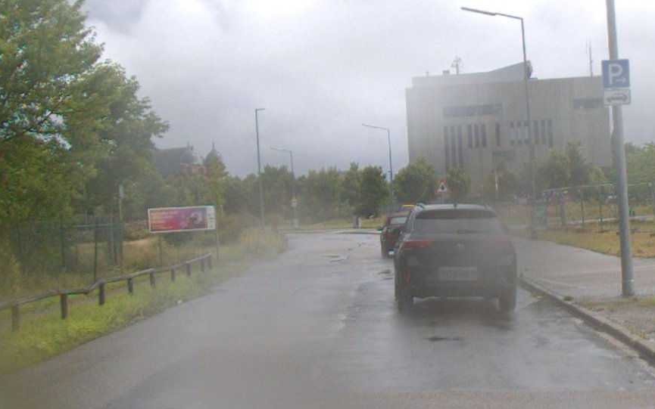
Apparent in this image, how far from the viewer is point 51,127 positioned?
1415 inches

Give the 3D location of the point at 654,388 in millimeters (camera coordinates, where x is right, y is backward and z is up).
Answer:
(2607, -9535, -1410)

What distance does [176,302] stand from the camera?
2408 centimetres

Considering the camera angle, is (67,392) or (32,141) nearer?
(67,392)

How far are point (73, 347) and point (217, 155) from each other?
2487 inches

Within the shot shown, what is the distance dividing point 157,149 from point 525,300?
29921mm

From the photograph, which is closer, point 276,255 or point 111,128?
point 111,128

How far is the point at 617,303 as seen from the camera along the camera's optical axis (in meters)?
16.1

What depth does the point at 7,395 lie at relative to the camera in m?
11.1

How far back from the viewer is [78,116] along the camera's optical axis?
3654 centimetres

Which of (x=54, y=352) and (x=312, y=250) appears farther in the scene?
(x=312, y=250)

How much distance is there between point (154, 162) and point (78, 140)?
12.3ft

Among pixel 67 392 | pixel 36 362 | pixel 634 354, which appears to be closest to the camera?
pixel 67 392

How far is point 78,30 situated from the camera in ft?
119

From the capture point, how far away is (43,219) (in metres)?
31.6

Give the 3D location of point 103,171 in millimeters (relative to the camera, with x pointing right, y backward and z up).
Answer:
(-7815, -44762, 1127)

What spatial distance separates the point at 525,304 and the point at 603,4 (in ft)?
14.9

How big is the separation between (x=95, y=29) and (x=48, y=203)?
5030 millimetres

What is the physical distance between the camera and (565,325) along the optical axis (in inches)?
582

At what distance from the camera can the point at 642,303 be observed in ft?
52.6

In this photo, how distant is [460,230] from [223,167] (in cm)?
6215

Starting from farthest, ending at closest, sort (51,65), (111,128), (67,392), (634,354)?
1. (111,128)
2. (51,65)
3. (634,354)
4. (67,392)

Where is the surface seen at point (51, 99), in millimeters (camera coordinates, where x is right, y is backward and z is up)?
(-7722, -36111, 2851)
